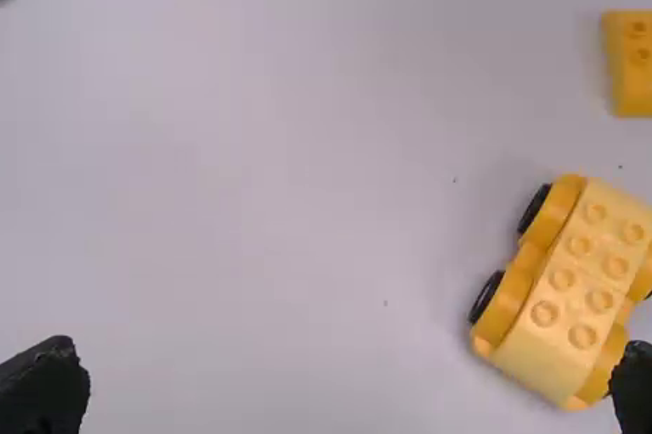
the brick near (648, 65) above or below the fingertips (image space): Above.
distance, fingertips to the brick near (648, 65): 252 mm.
